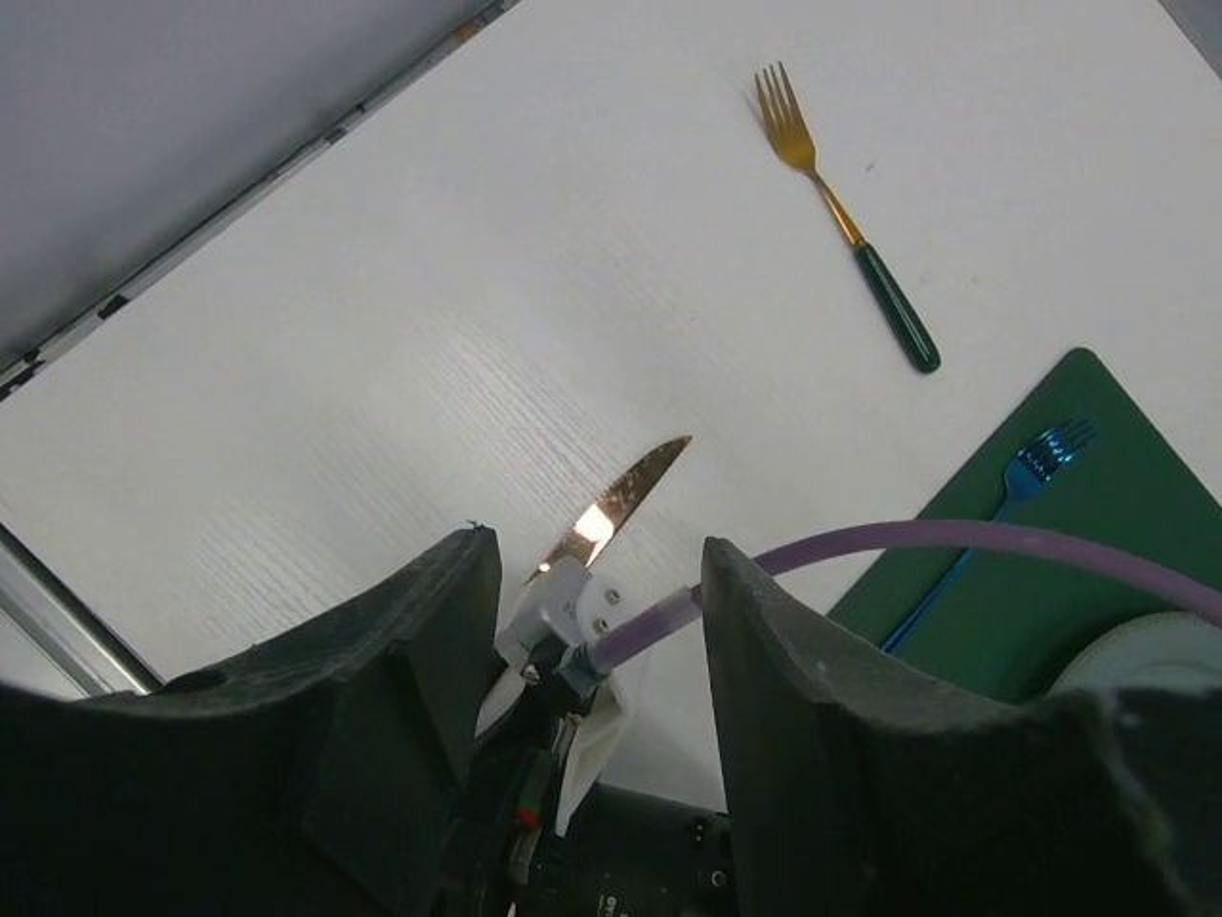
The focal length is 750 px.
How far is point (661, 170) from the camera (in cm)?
40.6
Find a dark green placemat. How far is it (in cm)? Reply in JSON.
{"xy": [1012, 621], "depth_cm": 42.5}
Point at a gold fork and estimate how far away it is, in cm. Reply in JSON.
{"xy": [791, 138], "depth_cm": 41.8}
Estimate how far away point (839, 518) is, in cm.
41.0
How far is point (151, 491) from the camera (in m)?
0.34
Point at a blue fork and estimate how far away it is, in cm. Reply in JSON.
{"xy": [1037, 463], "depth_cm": 43.0}
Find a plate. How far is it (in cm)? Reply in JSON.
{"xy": [1156, 650], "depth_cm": 42.1}
